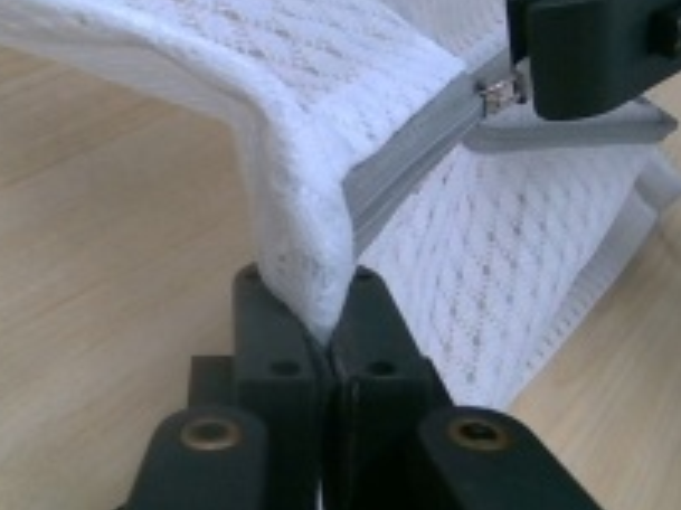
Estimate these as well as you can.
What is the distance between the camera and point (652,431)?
245 millimetres.
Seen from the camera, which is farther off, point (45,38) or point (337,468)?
Point (45,38).
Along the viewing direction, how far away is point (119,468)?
129 millimetres.
